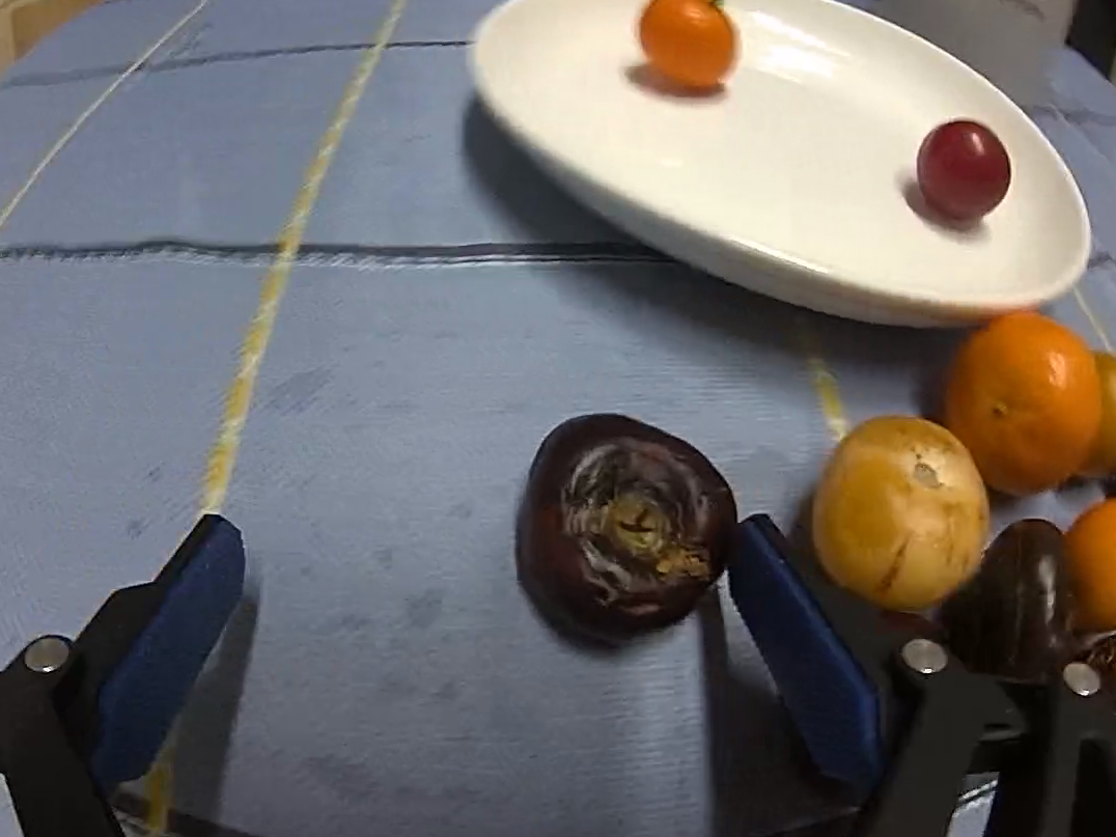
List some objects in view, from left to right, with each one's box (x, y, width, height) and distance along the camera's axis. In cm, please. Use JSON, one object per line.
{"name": "dark brown mushroom", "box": [517, 414, 220, 227], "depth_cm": 11.2}
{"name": "yellow potato", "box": [813, 416, 176, 194], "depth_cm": 10.0}
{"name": "red grape", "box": [917, 120, 94, 103], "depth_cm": 17.2}

